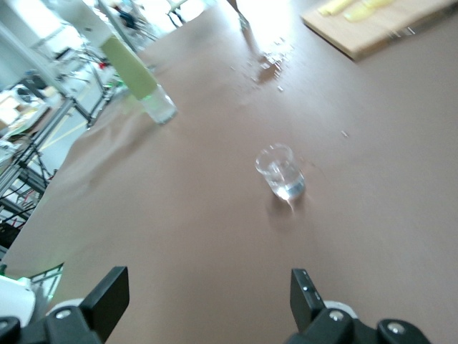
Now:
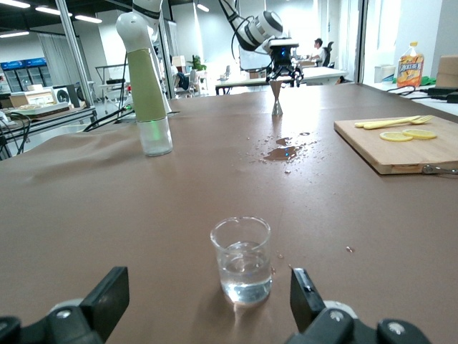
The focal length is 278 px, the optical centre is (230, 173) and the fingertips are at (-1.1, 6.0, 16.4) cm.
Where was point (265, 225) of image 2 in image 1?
[286, 148]
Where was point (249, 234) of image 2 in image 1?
[278, 157]
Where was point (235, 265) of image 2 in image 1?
[277, 178]
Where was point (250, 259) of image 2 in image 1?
[285, 171]
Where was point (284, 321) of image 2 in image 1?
[319, 197]
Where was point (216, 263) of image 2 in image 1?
[265, 182]
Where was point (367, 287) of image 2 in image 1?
[363, 156]
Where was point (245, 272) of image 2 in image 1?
[285, 179]
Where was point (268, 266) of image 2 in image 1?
[297, 169]
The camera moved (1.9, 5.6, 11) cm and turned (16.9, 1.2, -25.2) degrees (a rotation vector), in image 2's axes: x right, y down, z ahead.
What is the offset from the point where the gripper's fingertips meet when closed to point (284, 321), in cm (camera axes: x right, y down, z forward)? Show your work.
Same point in image 1: (319, 197)
Lens distortion: small
Corrected for the turn = (319, 197) rotated by (-16.9, -1.2, 25.2) degrees = (282, 320)
Disparity in x = 282 − 284 = -2 px, too small to triangulate
Estimated depth ≈ 21.2 cm
Right of the camera = (x − centre x) × depth ÷ focal length = (284 − 230) × 21.2 ÷ 278 = 4.1 cm
Down from the camera = (y − centre y) × depth ÷ focal length = (321 − 173) × 21.2 ÷ 278 = 11.3 cm
Offset = (right, down, depth) − fingertips = (4.1, 11.3, 21.2) − (-1.1, 6.0, 16.4) = (5.2, 5.3, 4.8) cm
If I closed now, would that point be between the fingertips? no
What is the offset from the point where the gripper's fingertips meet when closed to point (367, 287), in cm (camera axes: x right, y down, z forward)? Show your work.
Same point in image 1: (363, 156)
Lens distortion: small
Corrected for the turn = (363, 156) rotated by (-16.9, -1.2, 25.2) degrees = (339, 297)
Disparity in x = 339 − 367 = -28 px
Pixels from centre = 339 − 230 = 109 px
Depth = (focal length × move right − pixels from centre × move ahead) ÷ disparity = (278 × 1.9 − 109 × 11) ÷ (-28) = (528.2 − 1199) ÷ (-28) = -670.8 ÷ (-28) = 24.0 cm
Right of the camera ≈ 11.9 cm
Down from the camera ≈ 10.0 cm
Offset = (right, down, depth) − fingertips = (11.9, 10.0, 24.0) − (-1.1, 6.0, 16.4) = (13.0, 4.0, 7.6) cm
If I closed now, would that point be between the fingertips? no
